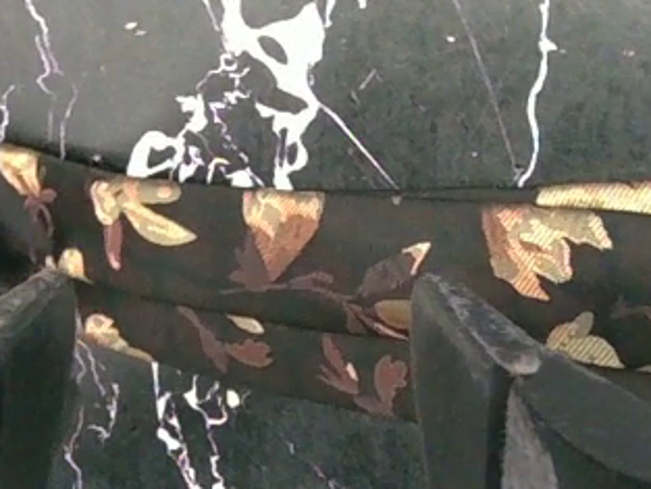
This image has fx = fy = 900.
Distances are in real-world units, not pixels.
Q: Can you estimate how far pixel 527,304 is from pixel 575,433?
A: approximately 10.5 centimeters
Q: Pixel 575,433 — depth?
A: approximately 8.6 centimeters
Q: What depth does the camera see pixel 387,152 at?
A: approximately 20.8 centimeters
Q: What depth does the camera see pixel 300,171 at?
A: approximately 21.9 centimeters
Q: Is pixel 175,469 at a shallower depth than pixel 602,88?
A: no
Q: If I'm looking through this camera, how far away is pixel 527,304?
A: approximately 18.9 centimeters
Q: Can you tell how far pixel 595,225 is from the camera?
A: approximately 18.0 centimeters
